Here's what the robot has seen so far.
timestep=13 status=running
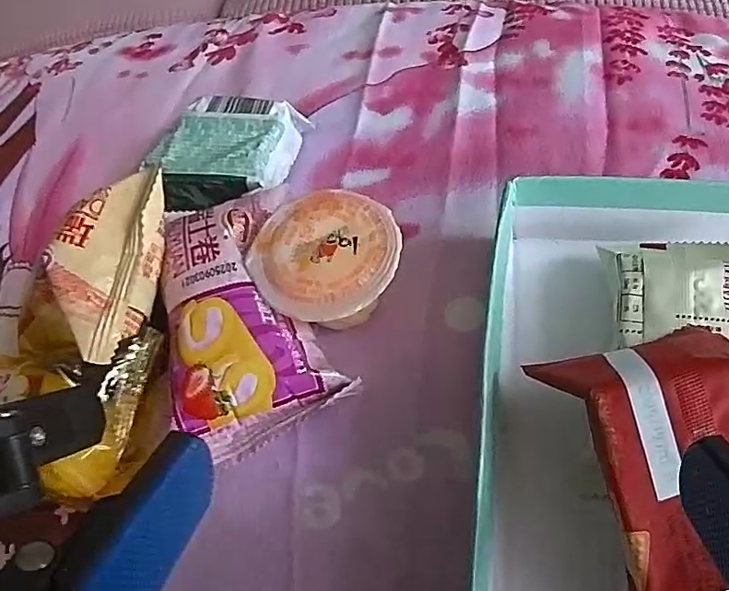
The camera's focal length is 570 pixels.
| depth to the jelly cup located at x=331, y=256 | 18cm. |
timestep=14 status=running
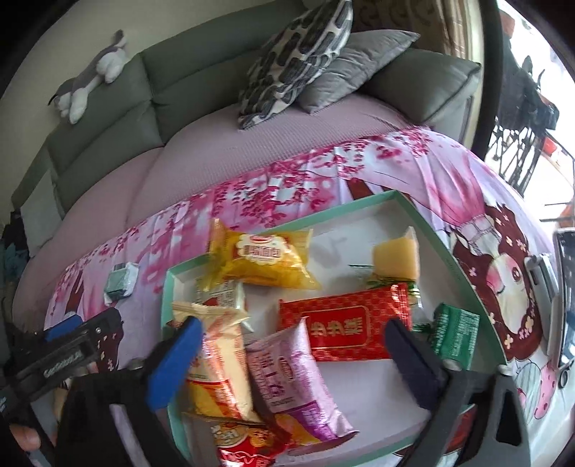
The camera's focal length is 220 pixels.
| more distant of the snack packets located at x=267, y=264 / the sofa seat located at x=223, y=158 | The sofa seat. |
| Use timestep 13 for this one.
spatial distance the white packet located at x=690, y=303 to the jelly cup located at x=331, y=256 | 11cm. |
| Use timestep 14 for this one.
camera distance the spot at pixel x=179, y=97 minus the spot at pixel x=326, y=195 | 36cm. |
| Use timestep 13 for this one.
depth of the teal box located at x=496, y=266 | 17cm. |
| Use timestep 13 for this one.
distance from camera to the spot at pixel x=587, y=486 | 15cm. |
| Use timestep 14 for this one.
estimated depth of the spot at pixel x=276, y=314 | 21cm. |
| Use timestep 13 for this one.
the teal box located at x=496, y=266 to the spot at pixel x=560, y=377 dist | 4cm. |
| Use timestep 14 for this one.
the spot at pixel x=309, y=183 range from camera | 31cm. |
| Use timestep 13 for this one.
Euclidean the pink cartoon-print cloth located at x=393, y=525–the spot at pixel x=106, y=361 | 10cm. |
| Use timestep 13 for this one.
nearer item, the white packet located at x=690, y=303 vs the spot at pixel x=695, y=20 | The white packet located at x=690, y=303. |
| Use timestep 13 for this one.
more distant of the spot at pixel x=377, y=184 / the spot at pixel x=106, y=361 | The spot at pixel x=377, y=184. |
